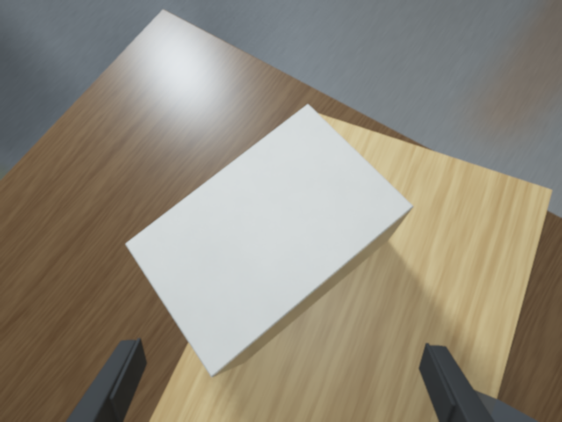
Who's farther from the camera here, pixel 193,158 or the box @ 267,238?
pixel 193,158

how far away is pixel 455,127 from the camera in this shot
Roughly is fine.
approximately 115 cm

Give me the direct distance from pixel 426,37 to the box @ 267,238. Roughly is fine.
approximately 135 cm

Pixel 426,37 farther than pixel 94,99 by? Roughly is fine.
approximately 90 cm

Report the depth value at pixel 38,239. Roughly is fine.
approximately 33 cm

How far is pixel 495,403 from where the picture was taken? Roughly is fine.
approximately 21 cm

Pixel 265,188 — depth? Roughly is fine.
approximately 22 cm

